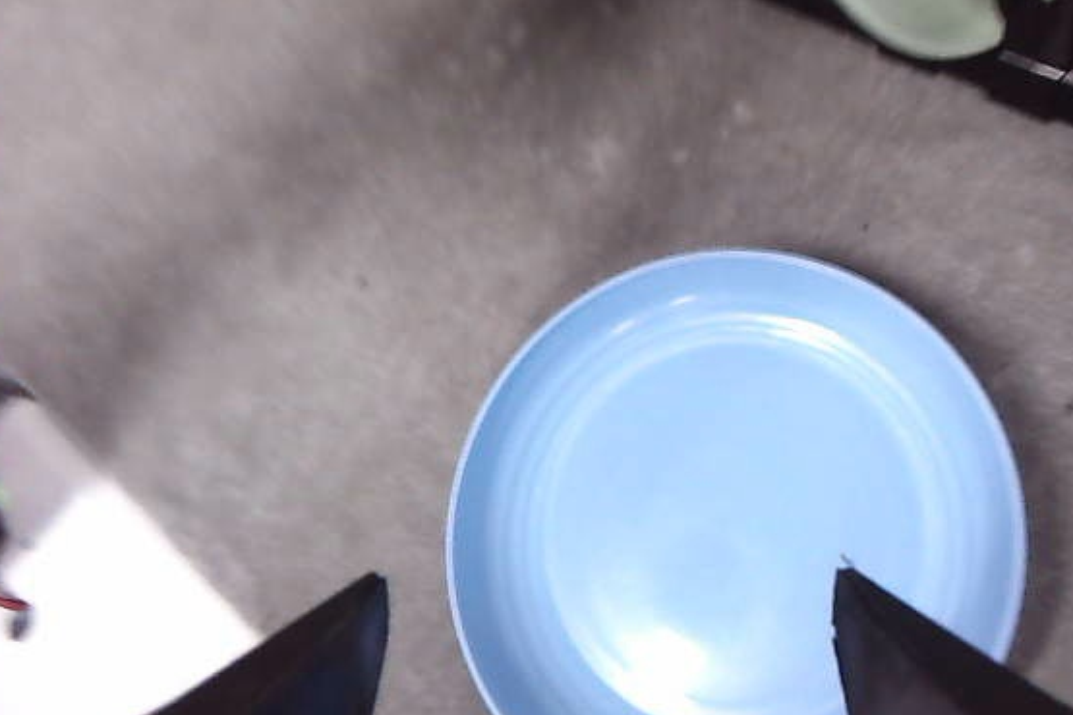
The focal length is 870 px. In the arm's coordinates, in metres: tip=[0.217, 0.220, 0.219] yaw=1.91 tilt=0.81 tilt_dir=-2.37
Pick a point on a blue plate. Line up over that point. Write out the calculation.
Blue plate: at (737, 540)
Spot straight below the gripper: (845, 664)
Error right in the picture ≈ -0.032 m
Error up in the picture ≈ 0.042 m
Picture right, in the arm's axes = (cos(yaw), sin(yaw)) = (cos(1.91), sin(1.91)) = (-0.333, 0.943)
Picture up, in the arm's axes = (-sin(yaw), cos(yaw)) = (-0.943, -0.333)
Move = error right * picture right + error up * picture up = -0.032 * (-0.333, 0.943) + 0.042 * (-0.943, -0.333) = (-0.029, -0.044) m
Target = tip + move = (0.217, 0.220) + (-0.029, -0.044) = (0.188, 0.176) m
Length of the move = sqrt((-0.029)^2 + (-0.044)^2) = 0.053 m
Lined up before moving (within 0.02 m)? 0.053 >= 0.02, so no
